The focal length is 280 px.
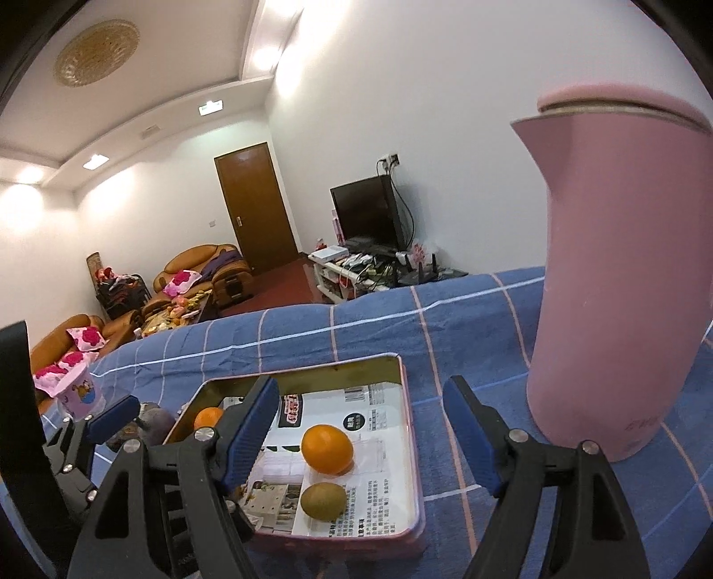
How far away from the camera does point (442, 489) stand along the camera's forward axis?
0.144 m

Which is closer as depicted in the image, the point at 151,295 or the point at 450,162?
the point at 450,162

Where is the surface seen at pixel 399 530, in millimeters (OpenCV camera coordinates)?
(24, 133, 121)

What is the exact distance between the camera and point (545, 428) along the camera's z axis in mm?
150

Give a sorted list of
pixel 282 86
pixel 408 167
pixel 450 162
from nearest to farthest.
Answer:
pixel 450 162, pixel 408 167, pixel 282 86

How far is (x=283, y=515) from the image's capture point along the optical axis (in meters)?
0.145

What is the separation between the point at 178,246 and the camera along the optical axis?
348.0 centimetres

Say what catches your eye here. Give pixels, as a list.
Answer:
- tall pink jug [614, 289]

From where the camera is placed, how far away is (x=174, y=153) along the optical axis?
305.8 centimetres

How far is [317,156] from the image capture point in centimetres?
239.8

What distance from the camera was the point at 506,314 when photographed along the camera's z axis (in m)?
0.236

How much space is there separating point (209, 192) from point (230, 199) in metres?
0.385

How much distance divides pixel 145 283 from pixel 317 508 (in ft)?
15.183

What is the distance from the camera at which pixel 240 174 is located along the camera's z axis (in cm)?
365.2

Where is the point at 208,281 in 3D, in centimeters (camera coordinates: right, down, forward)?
(-188.9, -31.4, 305.0)

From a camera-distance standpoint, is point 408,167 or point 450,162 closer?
point 450,162

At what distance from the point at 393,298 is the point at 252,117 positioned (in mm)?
4763

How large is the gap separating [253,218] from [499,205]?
3863mm
